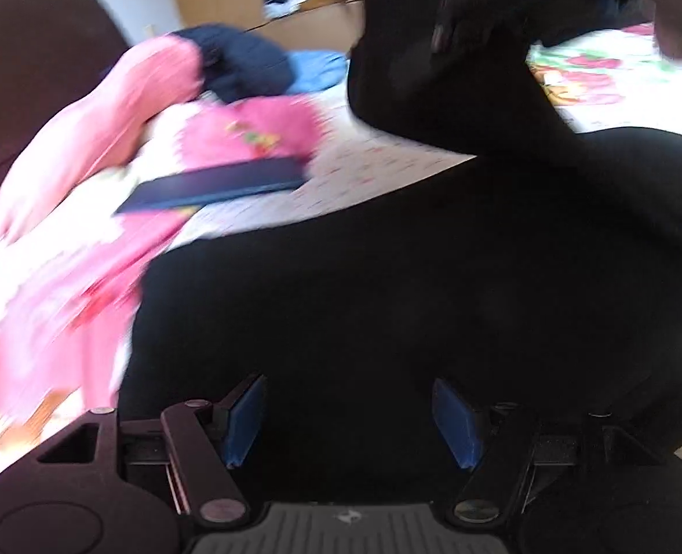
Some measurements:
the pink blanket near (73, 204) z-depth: 50 cm
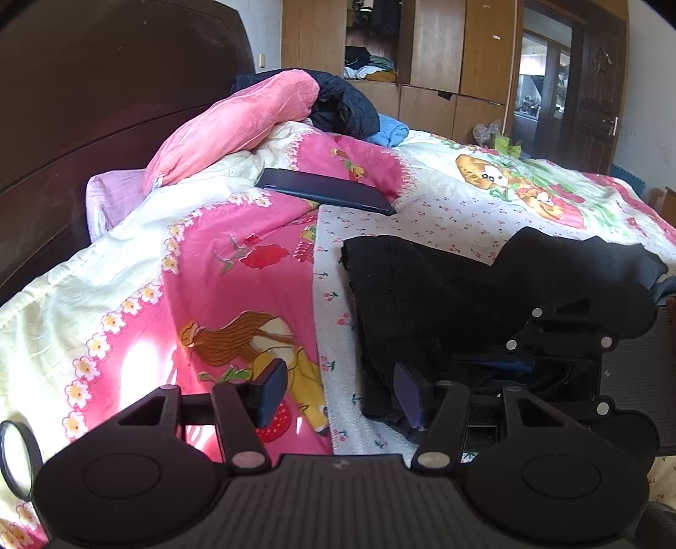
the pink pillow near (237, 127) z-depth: 46 cm
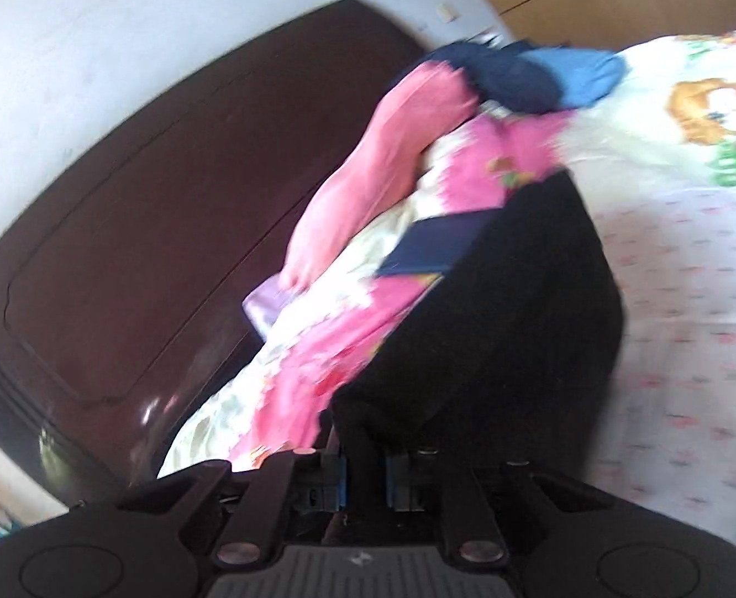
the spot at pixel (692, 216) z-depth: 30 cm
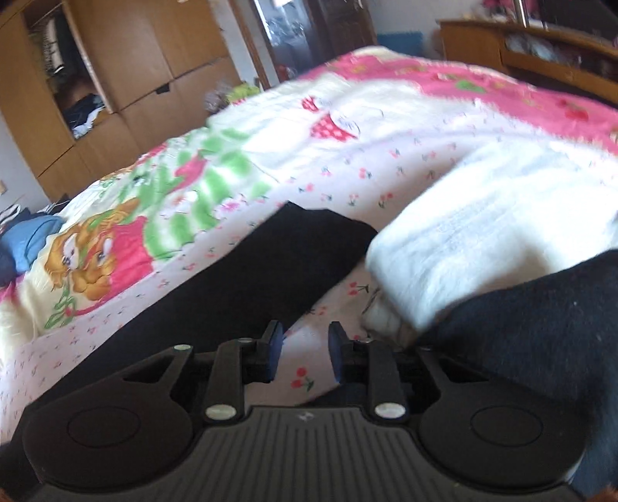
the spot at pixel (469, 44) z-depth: 87 cm
